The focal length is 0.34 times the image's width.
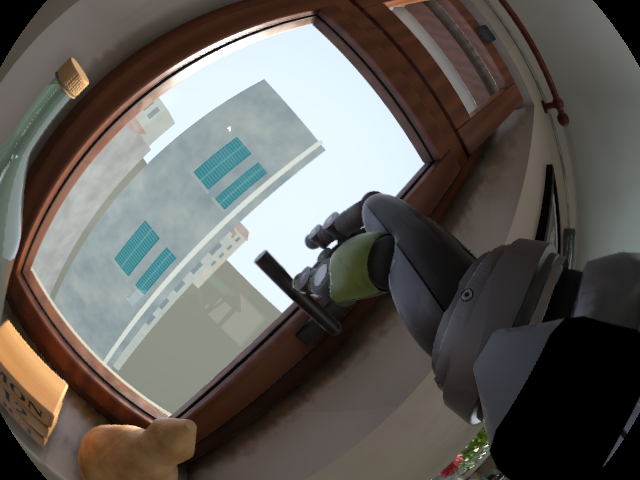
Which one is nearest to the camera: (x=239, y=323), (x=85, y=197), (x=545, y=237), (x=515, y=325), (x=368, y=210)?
(x=515, y=325)

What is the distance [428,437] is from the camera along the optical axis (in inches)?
7.82

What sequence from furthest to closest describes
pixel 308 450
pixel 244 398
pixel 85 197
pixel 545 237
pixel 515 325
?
pixel 85 197 → pixel 545 237 → pixel 244 398 → pixel 308 450 → pixel 515 325

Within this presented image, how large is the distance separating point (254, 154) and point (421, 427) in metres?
5.343

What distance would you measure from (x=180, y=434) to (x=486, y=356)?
0.699ft

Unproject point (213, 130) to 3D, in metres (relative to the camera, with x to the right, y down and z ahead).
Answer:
(-2.511, -2.582, 4.302)

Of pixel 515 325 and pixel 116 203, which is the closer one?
pixel 515 325

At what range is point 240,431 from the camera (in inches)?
8.94

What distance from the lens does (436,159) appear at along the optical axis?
0.327 m

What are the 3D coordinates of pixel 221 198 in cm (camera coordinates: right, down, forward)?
(-220.2, -92.8, 450.4)

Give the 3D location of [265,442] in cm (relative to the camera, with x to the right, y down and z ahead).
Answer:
(-7.1, 26.3, 19.2)

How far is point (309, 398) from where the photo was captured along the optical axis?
226mm

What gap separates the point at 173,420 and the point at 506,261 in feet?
0.790

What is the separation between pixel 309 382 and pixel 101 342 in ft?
23.679

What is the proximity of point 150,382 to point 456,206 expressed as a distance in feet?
47.992

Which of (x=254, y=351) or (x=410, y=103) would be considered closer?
(x=254, y=351)

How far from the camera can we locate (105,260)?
347.9 centimetres

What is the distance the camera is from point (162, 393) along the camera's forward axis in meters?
7.878

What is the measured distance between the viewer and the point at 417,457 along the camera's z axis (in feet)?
0.670

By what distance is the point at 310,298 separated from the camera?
0.651 ft

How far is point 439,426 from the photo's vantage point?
0.670 ft

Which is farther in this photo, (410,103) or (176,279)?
(176,279)

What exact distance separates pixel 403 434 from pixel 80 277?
6970mm
